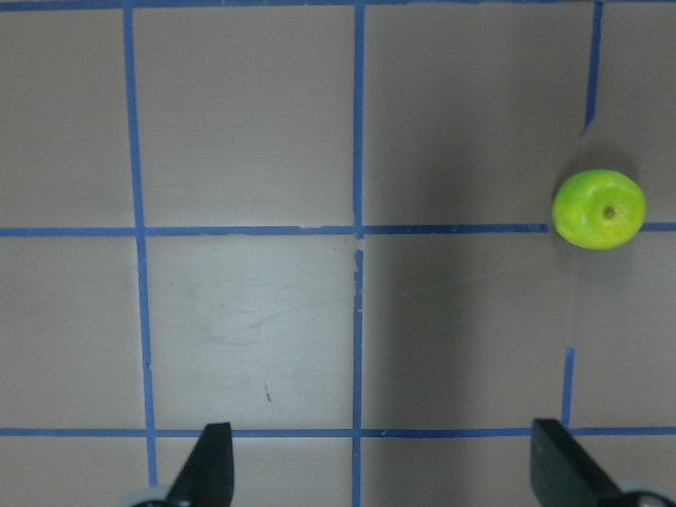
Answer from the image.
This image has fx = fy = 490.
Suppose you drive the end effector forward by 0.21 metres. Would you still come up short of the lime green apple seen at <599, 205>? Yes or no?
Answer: yes
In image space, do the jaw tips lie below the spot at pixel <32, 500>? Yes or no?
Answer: no
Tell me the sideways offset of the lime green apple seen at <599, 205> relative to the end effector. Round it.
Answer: 0.23 metres right
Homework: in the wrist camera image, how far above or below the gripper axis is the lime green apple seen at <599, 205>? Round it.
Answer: 0.07 metres up
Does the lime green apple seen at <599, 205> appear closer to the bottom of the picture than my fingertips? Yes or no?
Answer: no
